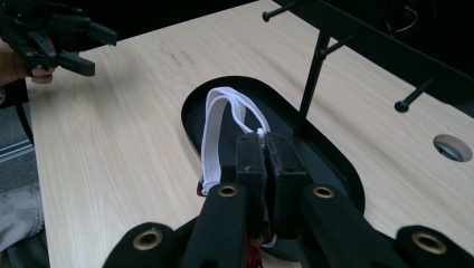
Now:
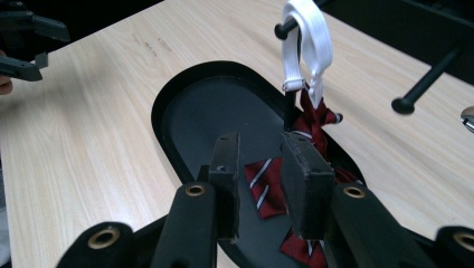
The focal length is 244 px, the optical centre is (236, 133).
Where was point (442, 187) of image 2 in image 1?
[418, 193]
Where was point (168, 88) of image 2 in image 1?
[194, 95]
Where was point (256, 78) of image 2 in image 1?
[272, 94]
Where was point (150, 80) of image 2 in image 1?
[175, 86]
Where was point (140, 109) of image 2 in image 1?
[166, 109]
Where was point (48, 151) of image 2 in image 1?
[79, 136]
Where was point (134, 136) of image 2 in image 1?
[161, 131]
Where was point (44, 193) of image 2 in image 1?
[75, 172]
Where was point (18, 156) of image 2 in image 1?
[50, 139]
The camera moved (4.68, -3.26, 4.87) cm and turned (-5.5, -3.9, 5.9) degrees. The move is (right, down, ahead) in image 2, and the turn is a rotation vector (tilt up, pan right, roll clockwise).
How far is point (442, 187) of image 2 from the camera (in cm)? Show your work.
In image 1: (418, 193)
Lens distortion: small
Corrected for the turn = (418, 193) rotated by (5.5, 3.9, -5.9) degrees = (446, 151)
Parallax in y = 151 - 187 = -36 px
Pixels from centre = 151 - 133 = 18 px
Depth = (focal length × move down - pixels from centre × move ahead) / parallax = (244 × (-3.26) - 18 × 4.87) / (-36) = (-795.44 - 87.66) / (-36) = -883.1 / (-36) = 24.5 cm
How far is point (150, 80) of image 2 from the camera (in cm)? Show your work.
In image 1: (175, 86)
Lens distortion: small
Corrected for the turn = (175, 86) rotated by (5.5, 3.9, -5.9) degrees = (186, 68)
Parallax in x = 186 - 150 = 36 px
Pixels from centre = 186 - 236 = -50 px
Depth = (focal length × move right - pixels from centre × move ahead) / parallax = (244 × 4.68 - (-50) × 4.87) / 36 = (1141.92 - (-243.5)) / 36 = 1385.42 / 36 = 38.5 cm
